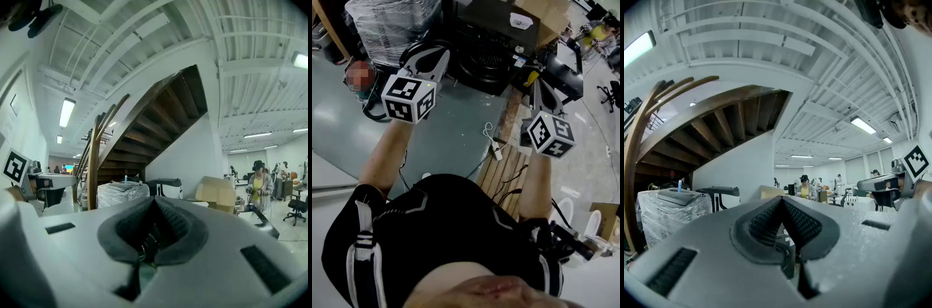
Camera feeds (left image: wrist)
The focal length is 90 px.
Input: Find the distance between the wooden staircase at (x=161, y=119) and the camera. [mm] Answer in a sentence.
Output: Looking through the camera, the wooden staircase at (x=161, y=119) is about 1401 mm away.
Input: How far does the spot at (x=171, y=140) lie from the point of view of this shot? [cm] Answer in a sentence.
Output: The depth of the spot at (x=171, y=140) is 201.0 cm.
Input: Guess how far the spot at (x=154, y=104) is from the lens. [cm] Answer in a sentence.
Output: The camera sees the spot at (x=154, y=104) at a depth of 110.3 cm.
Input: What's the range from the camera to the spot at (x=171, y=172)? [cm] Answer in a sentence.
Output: The spot at (x=171, y=172) has a depth from the camera of 205.5 cm.
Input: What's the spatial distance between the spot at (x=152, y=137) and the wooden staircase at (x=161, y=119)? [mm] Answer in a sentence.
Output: distance from the spot at (x=152, y=137) to the wooden staircase at (x=161, y=119) is roughly 461 mm
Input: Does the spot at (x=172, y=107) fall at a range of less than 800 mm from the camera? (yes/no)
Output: no
